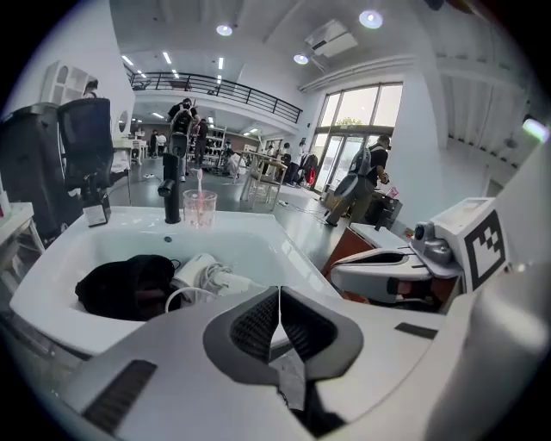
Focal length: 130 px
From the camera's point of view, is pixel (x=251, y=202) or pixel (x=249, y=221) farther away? pixel (x=251, y=202)
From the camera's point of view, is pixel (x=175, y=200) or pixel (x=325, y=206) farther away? pixel (x=325, y=206)
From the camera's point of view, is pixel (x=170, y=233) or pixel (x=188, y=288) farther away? pixel (x=170, y=233)
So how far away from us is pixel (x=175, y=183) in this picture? 27.2 centimeters
